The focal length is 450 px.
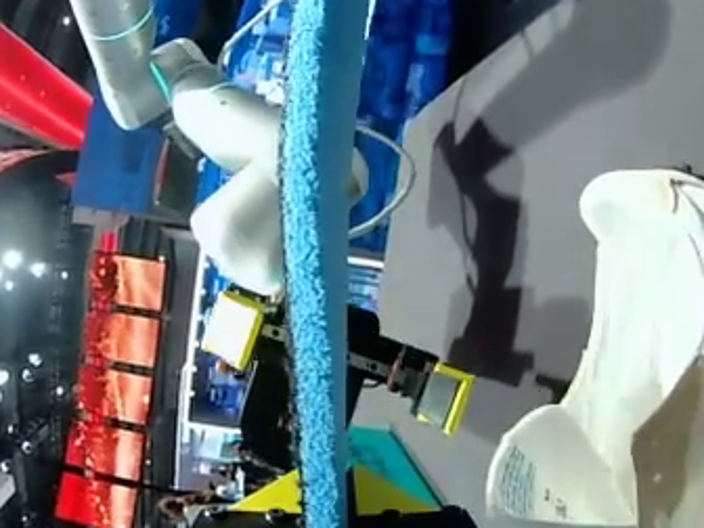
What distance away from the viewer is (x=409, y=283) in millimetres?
780

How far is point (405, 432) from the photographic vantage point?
662mm

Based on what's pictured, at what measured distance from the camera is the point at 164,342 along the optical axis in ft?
19.216

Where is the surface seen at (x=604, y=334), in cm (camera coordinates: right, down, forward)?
(13.0, 3.3, 20.0)

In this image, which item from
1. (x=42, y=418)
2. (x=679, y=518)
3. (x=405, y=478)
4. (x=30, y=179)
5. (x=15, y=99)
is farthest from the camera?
(x=42, y=418)

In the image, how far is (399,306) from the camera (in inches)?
31.86

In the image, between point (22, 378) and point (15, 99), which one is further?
point (22, 378)

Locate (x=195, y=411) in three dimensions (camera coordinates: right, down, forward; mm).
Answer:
(-2216, 2048, 5747)

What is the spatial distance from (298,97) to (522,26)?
92.95 inches

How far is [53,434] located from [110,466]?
103.0 centimetres

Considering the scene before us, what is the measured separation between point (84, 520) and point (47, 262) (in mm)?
4075

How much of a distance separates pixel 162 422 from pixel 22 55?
17.475ft

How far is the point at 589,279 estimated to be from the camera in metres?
0.327

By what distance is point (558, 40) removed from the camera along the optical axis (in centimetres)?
40.6

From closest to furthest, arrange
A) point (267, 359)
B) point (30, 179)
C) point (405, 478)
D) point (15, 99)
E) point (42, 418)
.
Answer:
point (267, 359), point (405, 478), point (15, 99), point (30, 179), point (42, 418)

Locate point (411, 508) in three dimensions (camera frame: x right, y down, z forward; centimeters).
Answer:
(1.3, 5.3, 8.5)

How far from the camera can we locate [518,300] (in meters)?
0.430

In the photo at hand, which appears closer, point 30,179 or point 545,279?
point 545,279

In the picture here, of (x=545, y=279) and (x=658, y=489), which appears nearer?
(x=658, y=489)

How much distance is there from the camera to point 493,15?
226.2 centimetres

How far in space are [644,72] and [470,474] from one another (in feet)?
1.438

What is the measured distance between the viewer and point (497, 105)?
0.540 m

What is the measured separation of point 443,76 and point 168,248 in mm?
4716
